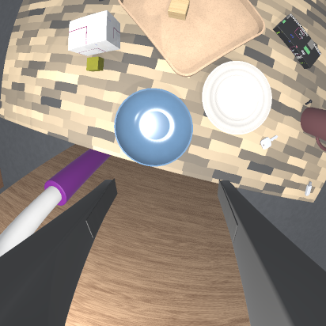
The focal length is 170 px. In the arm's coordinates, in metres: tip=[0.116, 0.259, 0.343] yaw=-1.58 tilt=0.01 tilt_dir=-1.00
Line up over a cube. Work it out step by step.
Cube: at (95, 64)
Going straight down, the gripper lands at: (176, 120)
Offset right in the picture ≈ -0.168 m
Offset up in the picture ≈ 0.130 m
Picture right, in the arm's axes = (cos(yaw), sin(yaw)) = (cos(-1.58), sin(-1.58)) = (-0.009, -1.000)
Picture up, in the arm's axes = (-sin(yaw), cos(yaw)) = (1.000, -0.009)
Move = offset right × picture right + offset up × picture up = -0.168 × (-0.009, -1.000) + 0.130 × (1.000, -0.009) = (0.132, 0.167) m
New position = tip + move = (0.116, 0.259) + (0.132, 0.167) = (0.248, 0.426) m
Distance to move = √(0.132² + 0.167²) = 0.213 m
Already lined up (within 0.02 m)? 0.213 ≥ 0.02, so no
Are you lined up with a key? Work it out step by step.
Key: at (267, 141)
Going straight down, the gripper lands at: (176, 120)
Offset right in the picture ≈ 0.221 m
Offset up in the picture ≈ -0.050 m
Picture right, in the arm's axes = (cos(yaw), sin(yaw)) = (cos(-1.58), sin(-1.58)) = (-0.009, -1.000)
Picture up, in the arm's axes = (-sin(yaw), cos(yaw)) = (1.000, -0.009)
Move = offset right × picture right + offset up × picture up = 0.221 × (-0.009, -1.000) + (-0.050) × (1.000, -0.009) = (-0.052, -0.221) m
New position = tip + move = (0.116, 0.259) + (-0.052, -0.221) = (0.064, 0.038) m
Distance to move = √((-0.052)² + (-0.221)²) = 0.227 m
Lined up (within 0.02 m)? 0.227 ≥ 0.02, so no
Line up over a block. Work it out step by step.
Block: at (178, 8)
Going straight down, the gripper lands at: (176, 120)
Offset right in the picture ≈ 0.006 m
Offset up in the picture ≈ 0.235 m
Picture right, in the arm's axes = (cos(yaw), sin(yaw)) = (cos(-1.58), sin(-1.58)) = (-0.009, -1.000)
Picture up, in the arm's axes = (-sin(yaw), cos(yaw)) = (1.000, -0.009)
Move = offset right × picture right + offset up × picture up = 0.006 × (-0.009, -1.000) + 0.235 × (1.000, -0.009) = (0.235, -0.008) m
New position = tip + move = (0.116, 0.259) + (0.235, -0.008) = (0.351, 0.251) m
Distance to move = √(0.235² + (-0.008)²) = 0.235 m
Already lined up (within 0.02 m)? 0.235 ≥ 0.02, so no
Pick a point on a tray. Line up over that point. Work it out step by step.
Tray: at (205, 19)
Going straight down, the gripper lands at: (176, 120)
Offset right in the picture ≈ 0.064 m
Offset up in the picture ≈ 0.227 m
Picture right, in the arm's axes = (cos(yaw), sin(yaw)) = (cos(-1.58), sin(-1.58)) = (-0.009, -1.000)
Picture up, in the arm's axes = (-sin(yaw), cos(yaw)) = (1.000, -0.009)
Move = offset right × picture right + offset up × picture up = 0.064 × (-0.009, -1.000) + 0.227 × (1.000, -0.009) = (0.226, -0.066) m
New position = tip + move = (0.116, 0.259) + (0.226, -0.066) = (0.342, 0.193) m
Distance to move = √(0.226² + (-0.066)²) = 0.235 m
Already lined up (within 0.02 m)? 0.235 ≥ 0.02, so no
